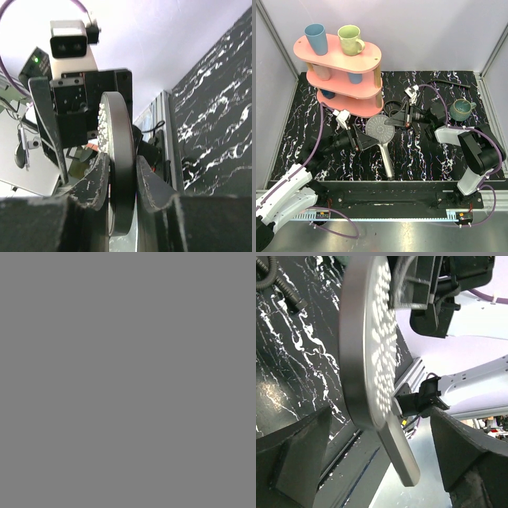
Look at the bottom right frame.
(1) How far does point [320, 336] lie from the point of view of this shot, in centimeters? No need to be exact.
Solution: 42 cm
(2) Guess how far point [344, 449] is from the lens. (Unit: centimeters) No need to be exact.
Solution: 41 cm
(3) Give the depth of point [268, 432] relative to the camera. (Unit: centimeters) No need to be exact.
Solution: 29 cm
(4) How far back from the lens is point [415, 372], in centimeters? No need to be exact.
Solution: 77 cm
